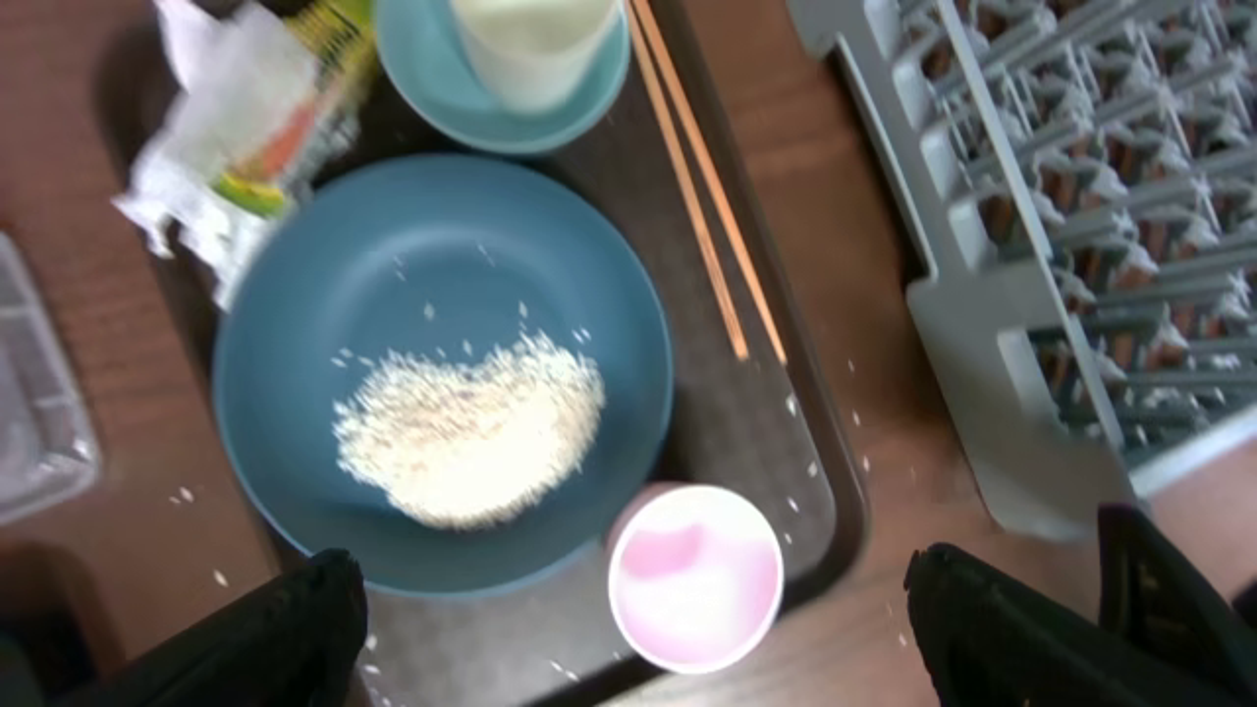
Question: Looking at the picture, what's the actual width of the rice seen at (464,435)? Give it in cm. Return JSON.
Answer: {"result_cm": 8.5}

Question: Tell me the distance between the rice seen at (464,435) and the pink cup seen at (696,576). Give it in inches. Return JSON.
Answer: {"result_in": 5.3}

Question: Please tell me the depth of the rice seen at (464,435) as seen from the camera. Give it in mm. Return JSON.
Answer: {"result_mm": 328}

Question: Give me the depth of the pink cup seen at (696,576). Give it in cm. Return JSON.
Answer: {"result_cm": 30.1}

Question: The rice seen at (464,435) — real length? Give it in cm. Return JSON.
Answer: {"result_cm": 13.3}

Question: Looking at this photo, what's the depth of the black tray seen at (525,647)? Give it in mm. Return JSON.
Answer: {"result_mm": 337}

